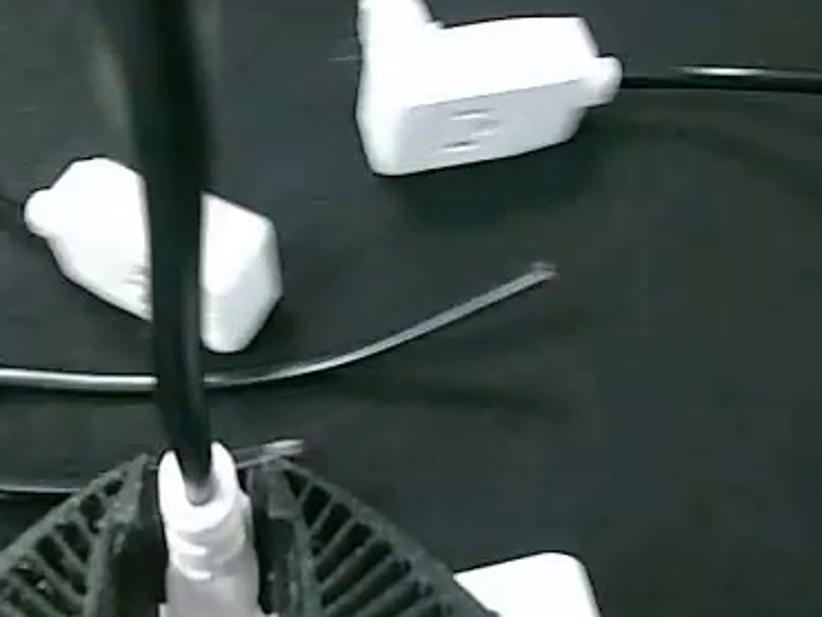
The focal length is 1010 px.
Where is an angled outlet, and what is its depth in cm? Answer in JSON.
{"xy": [480, 85], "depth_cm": 22.4}
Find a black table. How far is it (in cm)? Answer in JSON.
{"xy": [780, 393], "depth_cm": 21.6}
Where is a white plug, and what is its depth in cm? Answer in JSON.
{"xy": [209, 609], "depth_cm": 12.6}
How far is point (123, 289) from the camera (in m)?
0.226
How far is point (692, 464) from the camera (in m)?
0.211
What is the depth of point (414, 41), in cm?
23.0
